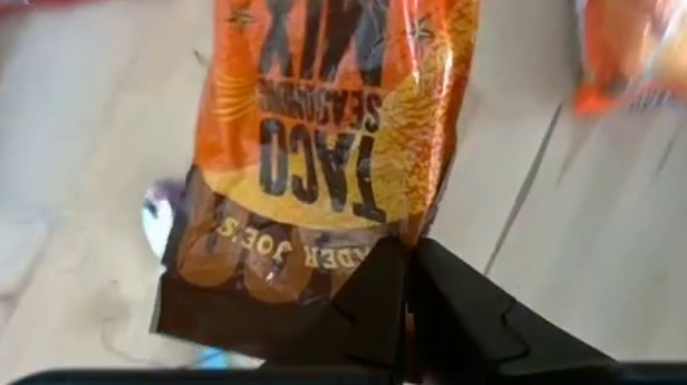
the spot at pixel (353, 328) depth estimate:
7 cm
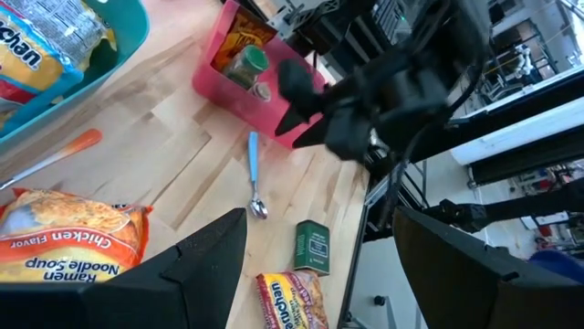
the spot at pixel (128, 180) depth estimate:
36 cm
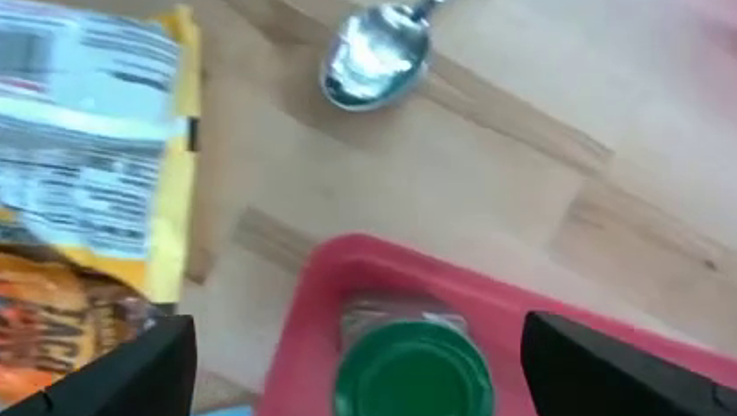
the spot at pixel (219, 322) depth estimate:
26 cm
